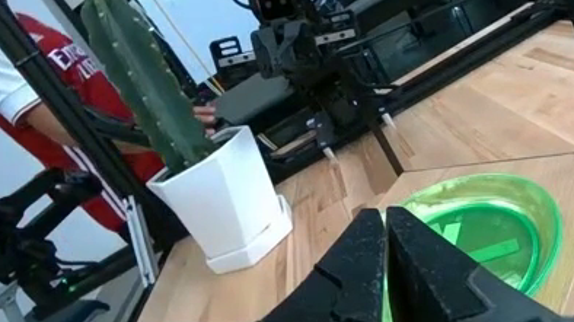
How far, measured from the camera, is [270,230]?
1.933 feet

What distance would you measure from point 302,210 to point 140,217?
300mm

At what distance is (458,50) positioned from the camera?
2.636 feet

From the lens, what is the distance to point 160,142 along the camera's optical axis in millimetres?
571

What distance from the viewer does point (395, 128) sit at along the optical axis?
0.696 meters

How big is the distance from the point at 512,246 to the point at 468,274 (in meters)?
0.243

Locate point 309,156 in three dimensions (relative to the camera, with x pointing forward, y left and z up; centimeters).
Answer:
(77.3, -3.9, 0.7)

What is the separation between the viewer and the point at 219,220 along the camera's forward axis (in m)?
0.566

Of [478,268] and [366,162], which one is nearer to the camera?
[478,268]

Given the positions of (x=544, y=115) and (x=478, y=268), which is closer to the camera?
(x=478, y=268)

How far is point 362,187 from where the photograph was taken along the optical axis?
592 mm

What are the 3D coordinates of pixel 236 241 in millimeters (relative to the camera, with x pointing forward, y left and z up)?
(575, 58, -95)

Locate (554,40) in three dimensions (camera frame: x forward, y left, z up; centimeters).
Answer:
(63.5, -38.3, 17.4)

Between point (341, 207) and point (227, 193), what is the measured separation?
137 millimetres

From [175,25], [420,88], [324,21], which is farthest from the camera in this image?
[175,25]

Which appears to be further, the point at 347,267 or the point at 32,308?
the point at 32,308

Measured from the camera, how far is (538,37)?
67.6 centimetres

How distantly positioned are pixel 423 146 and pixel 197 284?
13.37 inches

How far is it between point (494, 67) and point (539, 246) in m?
0.479

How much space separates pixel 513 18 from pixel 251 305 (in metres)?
0.632

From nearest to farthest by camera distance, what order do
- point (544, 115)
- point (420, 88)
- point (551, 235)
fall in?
point (551, 235) < point (544, 115) < point (420, 88)

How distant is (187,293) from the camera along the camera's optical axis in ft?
2.032

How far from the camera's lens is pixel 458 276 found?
0.226ft
